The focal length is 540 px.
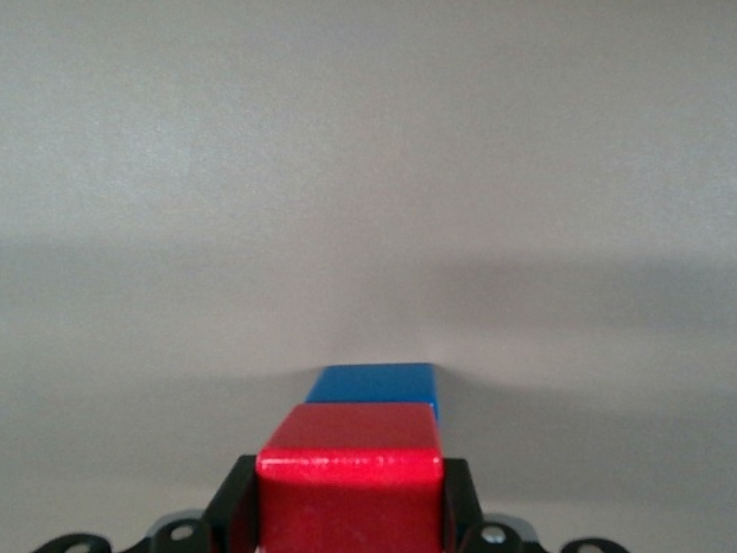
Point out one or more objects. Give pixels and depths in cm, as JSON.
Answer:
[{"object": "red block", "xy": [350, 527], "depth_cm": 14.0}, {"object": "blue cube", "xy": [376, 383], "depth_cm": 21.2}]

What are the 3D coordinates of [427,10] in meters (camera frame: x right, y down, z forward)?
(0.024, -0.107, 0.219)

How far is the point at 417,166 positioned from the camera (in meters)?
0.23

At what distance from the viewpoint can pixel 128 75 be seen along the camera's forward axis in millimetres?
233

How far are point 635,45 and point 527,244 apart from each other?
0.09m

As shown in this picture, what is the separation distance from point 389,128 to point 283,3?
0.07 meters

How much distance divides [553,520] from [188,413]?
172mm

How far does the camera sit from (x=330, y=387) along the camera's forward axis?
20.9 cm

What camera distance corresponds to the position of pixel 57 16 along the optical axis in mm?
233

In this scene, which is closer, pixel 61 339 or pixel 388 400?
pixel 388 400

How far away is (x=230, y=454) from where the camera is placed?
0.25m

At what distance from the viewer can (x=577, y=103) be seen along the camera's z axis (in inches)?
8.54

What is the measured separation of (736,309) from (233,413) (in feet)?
0.73

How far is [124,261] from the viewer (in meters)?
0.24

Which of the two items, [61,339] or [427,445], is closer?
[427,445]

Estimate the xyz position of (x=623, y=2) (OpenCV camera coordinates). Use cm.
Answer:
(10.1, -10.9, 21.1)

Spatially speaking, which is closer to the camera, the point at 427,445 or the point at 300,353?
the point at 427,445

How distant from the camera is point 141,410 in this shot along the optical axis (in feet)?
0.81
